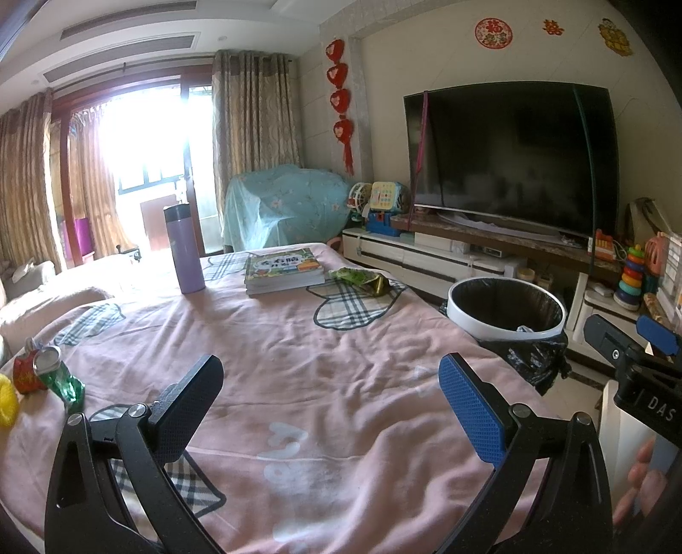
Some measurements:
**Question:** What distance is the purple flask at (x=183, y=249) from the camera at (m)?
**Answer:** 0.502 m

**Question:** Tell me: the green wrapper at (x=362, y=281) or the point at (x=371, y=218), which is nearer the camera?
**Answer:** the green wrapper at (x=362, y=281)

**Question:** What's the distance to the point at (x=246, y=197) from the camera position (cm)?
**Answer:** 201.3 cm

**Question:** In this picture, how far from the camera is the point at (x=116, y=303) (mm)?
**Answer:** 483 mm

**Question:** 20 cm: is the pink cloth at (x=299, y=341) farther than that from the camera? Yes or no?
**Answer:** yes

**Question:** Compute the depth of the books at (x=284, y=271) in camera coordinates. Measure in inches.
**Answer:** 20.6 in

